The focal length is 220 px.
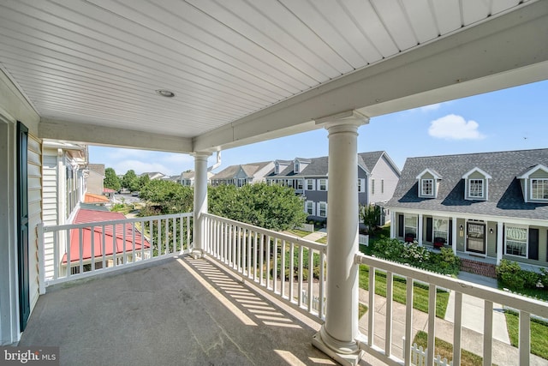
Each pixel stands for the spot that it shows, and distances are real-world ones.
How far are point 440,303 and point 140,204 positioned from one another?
93.0ft

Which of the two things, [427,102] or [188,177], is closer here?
[427,102]

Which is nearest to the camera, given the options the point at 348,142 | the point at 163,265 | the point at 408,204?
the point at 348,142

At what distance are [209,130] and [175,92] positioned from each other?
61.8 inches

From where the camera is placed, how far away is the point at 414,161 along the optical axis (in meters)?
9.12

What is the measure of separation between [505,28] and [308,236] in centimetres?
968

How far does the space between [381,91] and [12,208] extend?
3314 mm

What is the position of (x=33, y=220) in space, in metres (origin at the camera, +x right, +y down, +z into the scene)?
(-3.03, 0.48, 2.77)

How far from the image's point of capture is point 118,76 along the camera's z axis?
1.80 meters

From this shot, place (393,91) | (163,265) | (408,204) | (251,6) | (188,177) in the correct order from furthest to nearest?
(188,177), (408,204), (163,265), (393,91), (251,6)

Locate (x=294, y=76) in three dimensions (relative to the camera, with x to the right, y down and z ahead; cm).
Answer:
(16, -86, 178)

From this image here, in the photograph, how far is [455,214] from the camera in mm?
7027

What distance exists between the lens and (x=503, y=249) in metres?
6.06

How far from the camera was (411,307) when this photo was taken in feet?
5.30

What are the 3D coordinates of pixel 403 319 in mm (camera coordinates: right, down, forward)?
(2246, 2357, 3795)

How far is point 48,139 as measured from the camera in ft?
9.93

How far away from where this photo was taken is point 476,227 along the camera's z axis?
268 inches

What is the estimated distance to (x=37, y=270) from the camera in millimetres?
2865

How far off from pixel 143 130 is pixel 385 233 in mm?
9553

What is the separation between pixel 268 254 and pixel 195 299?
1067 millimetres

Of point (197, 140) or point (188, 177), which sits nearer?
point (197, 140)

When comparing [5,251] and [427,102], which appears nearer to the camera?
[427,102]

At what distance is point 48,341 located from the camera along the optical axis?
202 cm
